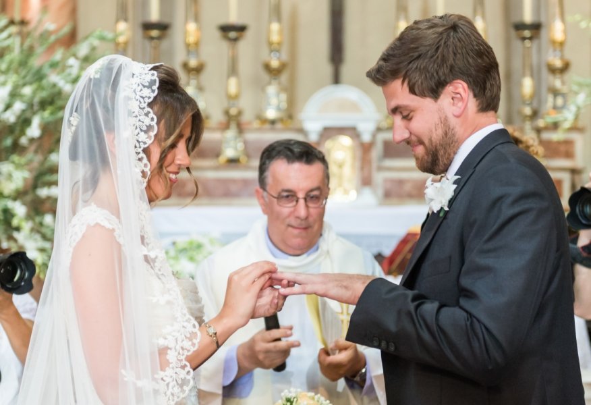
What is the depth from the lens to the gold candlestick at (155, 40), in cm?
824.2
